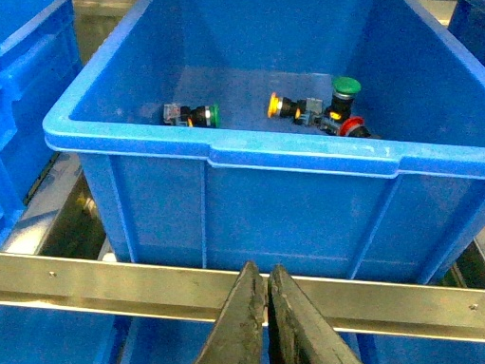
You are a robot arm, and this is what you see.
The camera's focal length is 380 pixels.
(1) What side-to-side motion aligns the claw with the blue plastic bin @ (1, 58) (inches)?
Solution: About 8.7 inches left.
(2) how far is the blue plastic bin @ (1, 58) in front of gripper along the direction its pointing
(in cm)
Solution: About 28.9 centimeters.
